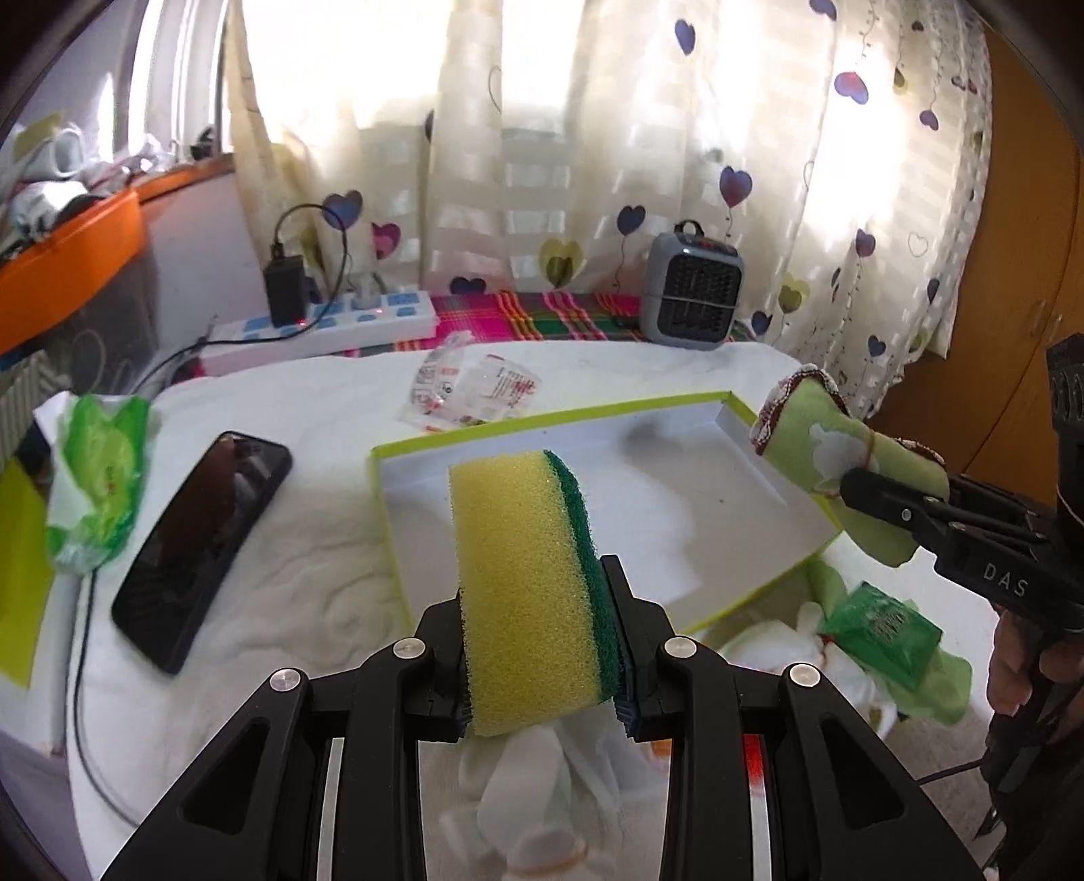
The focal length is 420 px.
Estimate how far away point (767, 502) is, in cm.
27.7
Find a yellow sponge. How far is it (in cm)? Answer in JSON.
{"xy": [540, 638], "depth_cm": 7.3}
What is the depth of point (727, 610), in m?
0.177
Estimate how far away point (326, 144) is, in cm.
27.4
